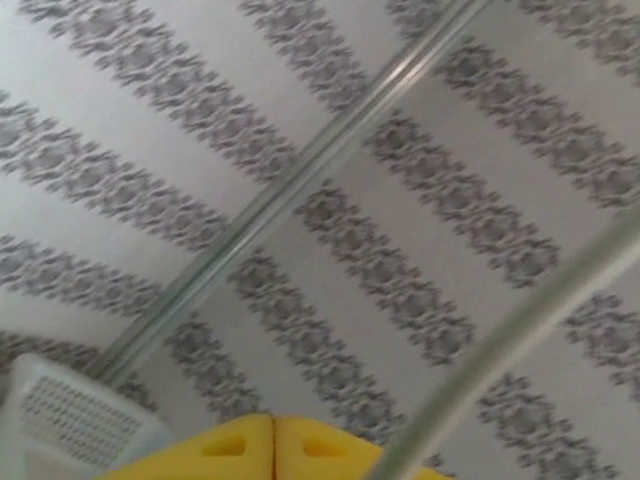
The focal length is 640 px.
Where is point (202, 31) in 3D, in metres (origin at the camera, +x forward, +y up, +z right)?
(0.616, 0.206, -0.116)

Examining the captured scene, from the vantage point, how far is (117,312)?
869 millimetres

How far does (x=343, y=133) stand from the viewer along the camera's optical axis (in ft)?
2.85

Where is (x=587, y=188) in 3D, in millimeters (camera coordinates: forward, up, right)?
(766, 60, 309)

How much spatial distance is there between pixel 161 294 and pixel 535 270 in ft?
1.63

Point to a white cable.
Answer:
[523,341]

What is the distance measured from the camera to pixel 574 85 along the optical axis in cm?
79.6

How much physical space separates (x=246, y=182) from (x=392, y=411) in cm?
34.3

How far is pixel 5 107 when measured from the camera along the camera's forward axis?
20.90 inches

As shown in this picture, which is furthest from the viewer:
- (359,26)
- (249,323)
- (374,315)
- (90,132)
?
(249,323)

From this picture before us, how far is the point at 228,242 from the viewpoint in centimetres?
89.4

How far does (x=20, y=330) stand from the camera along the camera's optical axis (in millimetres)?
756

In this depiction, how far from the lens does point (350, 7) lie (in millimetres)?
733

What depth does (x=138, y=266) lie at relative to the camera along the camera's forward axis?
0.82 metres

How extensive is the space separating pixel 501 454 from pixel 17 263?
1.893 ft

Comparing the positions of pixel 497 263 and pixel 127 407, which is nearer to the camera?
pixel 497 263

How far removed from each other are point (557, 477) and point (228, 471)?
0.73m

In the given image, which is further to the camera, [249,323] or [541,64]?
[249,323]
